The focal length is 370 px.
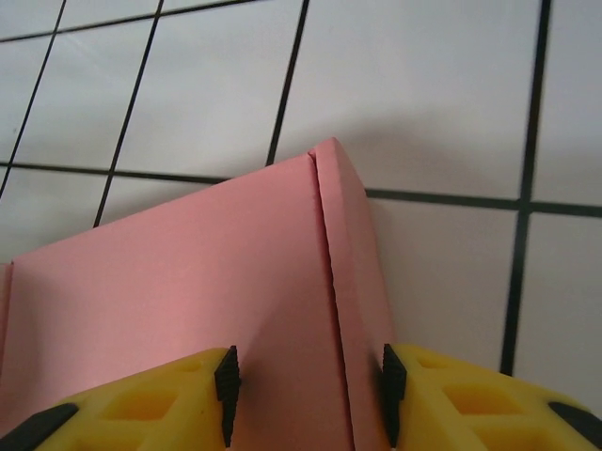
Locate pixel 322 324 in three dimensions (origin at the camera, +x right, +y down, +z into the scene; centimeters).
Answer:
(0.5, 2.3, 9.0)

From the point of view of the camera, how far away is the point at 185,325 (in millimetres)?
109

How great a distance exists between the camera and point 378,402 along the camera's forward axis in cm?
8.5

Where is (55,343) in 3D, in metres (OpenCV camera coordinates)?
(-0.090, 0.042, 0.134)

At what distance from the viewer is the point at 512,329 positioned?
116 mm

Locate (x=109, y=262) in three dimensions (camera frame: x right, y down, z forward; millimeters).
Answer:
(-68, 12, 131)

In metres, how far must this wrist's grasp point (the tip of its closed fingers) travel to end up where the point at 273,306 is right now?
0.017

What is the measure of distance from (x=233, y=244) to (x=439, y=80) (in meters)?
0.102

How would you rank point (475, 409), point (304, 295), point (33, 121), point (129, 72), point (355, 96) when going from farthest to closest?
point (33, 121) → point (129, 72) → point (355, 96) → point (304, 295) → point (475, 409)

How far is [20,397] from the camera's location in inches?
5.38

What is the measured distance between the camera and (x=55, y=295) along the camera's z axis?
14.0cm

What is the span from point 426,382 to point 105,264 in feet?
0.370

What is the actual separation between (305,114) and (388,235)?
0.067 metres

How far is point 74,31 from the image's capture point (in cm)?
25.3

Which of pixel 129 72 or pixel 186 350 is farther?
pixel 129 72

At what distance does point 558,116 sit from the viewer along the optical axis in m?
0.124

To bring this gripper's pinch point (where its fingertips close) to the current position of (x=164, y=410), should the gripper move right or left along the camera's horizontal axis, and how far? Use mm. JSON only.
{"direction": "left", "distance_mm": 28}

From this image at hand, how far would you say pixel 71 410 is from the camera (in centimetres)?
6.2

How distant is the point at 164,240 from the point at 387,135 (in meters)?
0.092

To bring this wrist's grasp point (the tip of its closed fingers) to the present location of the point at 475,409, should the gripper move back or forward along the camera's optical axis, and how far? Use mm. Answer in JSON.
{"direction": "back", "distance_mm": 22}

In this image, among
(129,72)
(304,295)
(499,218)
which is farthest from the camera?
(129,72)

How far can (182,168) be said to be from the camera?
185mm

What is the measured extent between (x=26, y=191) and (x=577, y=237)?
0.942ft

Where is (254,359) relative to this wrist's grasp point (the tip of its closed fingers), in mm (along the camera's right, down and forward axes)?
(-14, -1, 3)

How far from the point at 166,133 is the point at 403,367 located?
169 millimetres

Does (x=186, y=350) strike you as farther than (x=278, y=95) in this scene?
No

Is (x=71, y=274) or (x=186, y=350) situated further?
(x=71, y=274)
